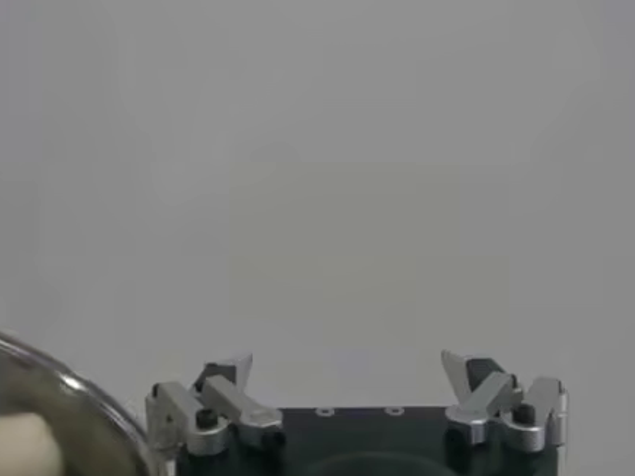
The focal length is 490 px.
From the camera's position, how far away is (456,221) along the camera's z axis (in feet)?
1.89

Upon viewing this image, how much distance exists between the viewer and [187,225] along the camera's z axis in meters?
0.69

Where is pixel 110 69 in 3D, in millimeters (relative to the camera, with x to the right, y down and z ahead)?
(-366, -297, 865)

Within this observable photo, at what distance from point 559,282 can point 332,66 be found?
43.9 centimetres

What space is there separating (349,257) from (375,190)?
9.5cm

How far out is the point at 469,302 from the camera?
53.8 cm

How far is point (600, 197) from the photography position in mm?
534

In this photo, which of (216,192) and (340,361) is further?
(216,192)

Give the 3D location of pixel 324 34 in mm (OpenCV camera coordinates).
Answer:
(11, -313, 752)

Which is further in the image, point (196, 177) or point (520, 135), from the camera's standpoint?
point (196, 177)

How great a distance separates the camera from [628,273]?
501mm

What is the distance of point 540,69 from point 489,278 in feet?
0.93

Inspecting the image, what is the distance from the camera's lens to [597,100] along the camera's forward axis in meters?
0.57

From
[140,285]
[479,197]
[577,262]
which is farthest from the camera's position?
[140,285]

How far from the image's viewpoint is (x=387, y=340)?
0.55 meters

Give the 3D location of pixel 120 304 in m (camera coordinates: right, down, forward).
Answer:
(-0.275, 0.093, 0.678)

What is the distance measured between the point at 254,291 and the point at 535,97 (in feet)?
1.41

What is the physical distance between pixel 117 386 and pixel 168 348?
3.34 inches

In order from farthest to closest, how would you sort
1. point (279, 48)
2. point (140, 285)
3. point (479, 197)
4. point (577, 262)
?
point (279, 48) > point (140, 285) > point (479, 197) > point (577, 262)

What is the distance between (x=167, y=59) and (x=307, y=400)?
0.61 meters

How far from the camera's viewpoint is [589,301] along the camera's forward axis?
50.1cm

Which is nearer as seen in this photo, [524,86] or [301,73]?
[524,86]

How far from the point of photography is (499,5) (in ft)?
2.20
